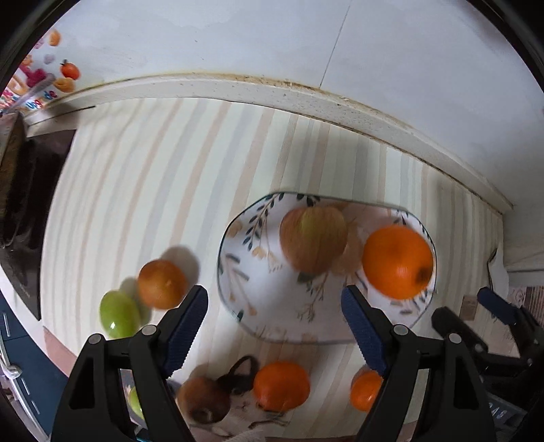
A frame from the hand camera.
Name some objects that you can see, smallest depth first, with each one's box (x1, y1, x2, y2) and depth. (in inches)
- orange fruit: [362, 224, 434, 300], 6.5 in
- green fruit: [100, 290, 141, 339], 6.7 in
- orange fruit: [253, 361, 310, 412], 6.7 in
- brown orange round fruit: [279, 206, 348, 275], 6.8 in
- brown orange round fruit: [137, 259, 188, 310], 6.9 in
- orange fruit: [350, 370, 382, 412], 7.2 in
- white floral plate: [218, 192, 437, 343], 8.7 in

